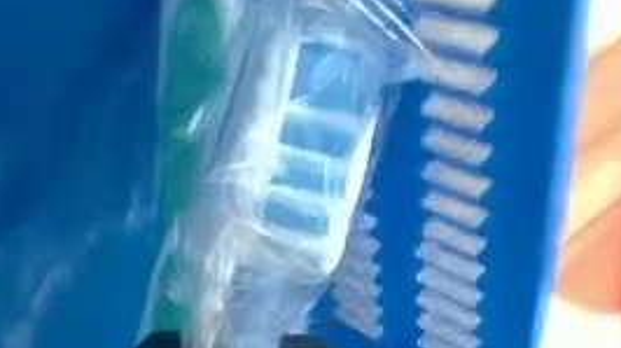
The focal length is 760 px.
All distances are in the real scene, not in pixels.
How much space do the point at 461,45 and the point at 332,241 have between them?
0.037 metres

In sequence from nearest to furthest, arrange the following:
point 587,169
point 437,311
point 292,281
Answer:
point 292,281
point 437,311
point 587,169

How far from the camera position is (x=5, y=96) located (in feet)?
0.386

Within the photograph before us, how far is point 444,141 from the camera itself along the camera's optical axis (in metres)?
0.140

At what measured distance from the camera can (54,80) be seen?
4.84 inches

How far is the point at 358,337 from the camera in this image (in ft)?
0.633

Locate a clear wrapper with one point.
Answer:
(246, 227)

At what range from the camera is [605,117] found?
26.1 cm

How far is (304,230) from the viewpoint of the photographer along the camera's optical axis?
4.62 inches

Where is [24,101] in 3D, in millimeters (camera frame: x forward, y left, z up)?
(120, 47, 12)

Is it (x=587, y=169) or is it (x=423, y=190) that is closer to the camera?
(x=423, y=190)

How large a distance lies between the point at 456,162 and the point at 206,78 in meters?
0.049

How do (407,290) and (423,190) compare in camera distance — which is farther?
(407,290)

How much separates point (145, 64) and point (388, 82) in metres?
0.042

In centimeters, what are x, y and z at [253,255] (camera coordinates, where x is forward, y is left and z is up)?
(11.2, 0.9, -1.2)

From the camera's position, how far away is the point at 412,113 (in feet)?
0.461

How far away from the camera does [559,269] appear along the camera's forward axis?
289 millimetres
